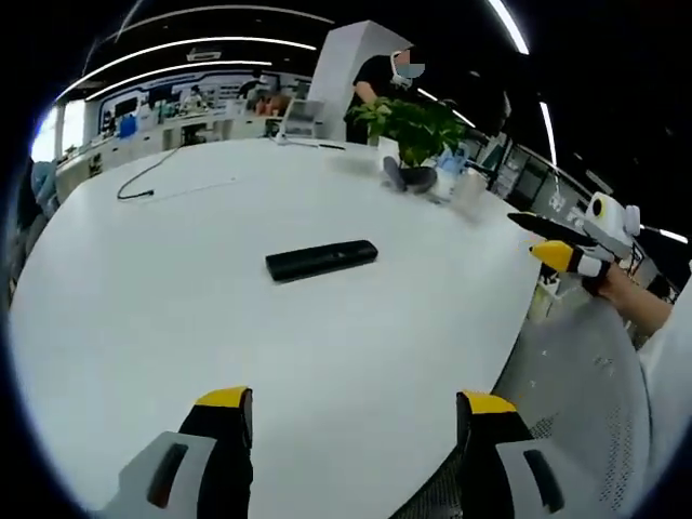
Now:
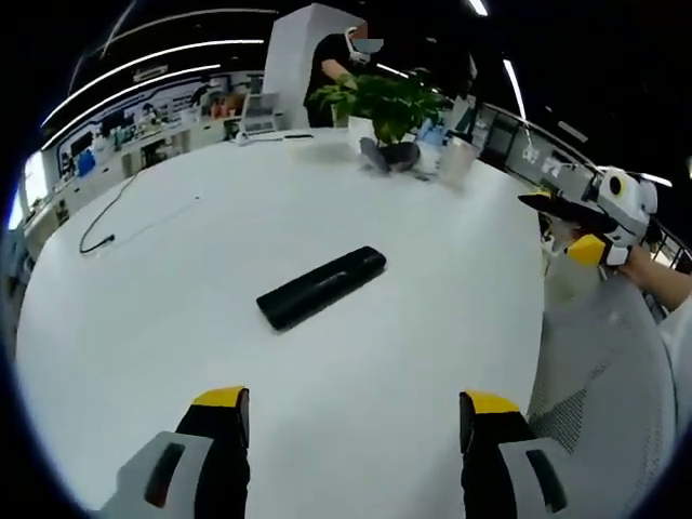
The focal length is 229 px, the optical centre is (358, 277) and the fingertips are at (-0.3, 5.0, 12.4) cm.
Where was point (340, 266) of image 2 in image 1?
[338, 248]
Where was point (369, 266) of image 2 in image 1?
[362, 256]
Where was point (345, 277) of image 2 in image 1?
[340, 257]
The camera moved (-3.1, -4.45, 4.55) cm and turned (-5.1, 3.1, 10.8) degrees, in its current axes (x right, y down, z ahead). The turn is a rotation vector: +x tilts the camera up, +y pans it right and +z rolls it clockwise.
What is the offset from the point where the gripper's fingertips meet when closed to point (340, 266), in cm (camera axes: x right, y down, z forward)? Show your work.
In image 1: (338, 248)
Lens distortion: small
With the camera's turn undone = (338, 248) rotated by (5.1, -3.1, -10.8) degrees = (318, 232)
Parallax in y = 232 − 266 = -34 px
Pixels from centre = 232 − 277 = -45 px
Depth = (focal length × move down − pixels from centre × move ahead) ÷ parallax = (229 × (-4.45) − (-45) × 4.55) ÷ (-34) = (-1019.05 − (-204.75)) ÷ (-34) = -814.3 ÷ (-34) = 23.9 cm
Right of the camera = (x − centre x) × depth ÷ focal length = (340 − 358) × 23.9 ÷ 229 = -1.9 cm
Down from the camera = (y − centre y) × depth ÷ focal length = (266 − 277) × 23.9 ÷ 229 = -1.1 cm
Offset = (right, down, depth) − fingertips = (-1.9, -1.1, 23.9) − (-0.3, 5.0, 12.4) = (-1.6, -6.1, 11.5) cm
Would closing now pinch that exact spot? no
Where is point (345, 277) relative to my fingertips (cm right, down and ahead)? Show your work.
In image 1: (340, 257)
Lens distortion: small
With the camera's turn undone = (340, 257) rotated by (5.1, -3.1, -10.8) degrees = (322, 241)
Parallax in y = 241 − 277 = -36 px
Pixels from centre = 241 − 277 = -36 px
Depth = (focal length × move down − pixels from centre × move ahead) ÷ parallax = (229 × (-4.45) − (-36) × 4.55) ÷ (-36) = (-1019.05 − (-163.8)) ÷ (-36) = -855.25 ÷ (-36) = 23.8 cm
Right of the camera = (x − centre x) × depth ÷ focal length = (345 − 358) × 23.8 ÷ 229 = -1.4 cm
Down from the camera = (y − centre y) × depth ÷ focal length = (277 − 277) × 23.8 ÷ 229 = 0.0 cm
Offset = (right, down, depth) − fingertips = (-1.4, 0.0, 23.8) − (-0.3, 5.0, 12.4) = (-1.1, -5.0, 11.4) cm
Would closing now pinch that exact spot? no
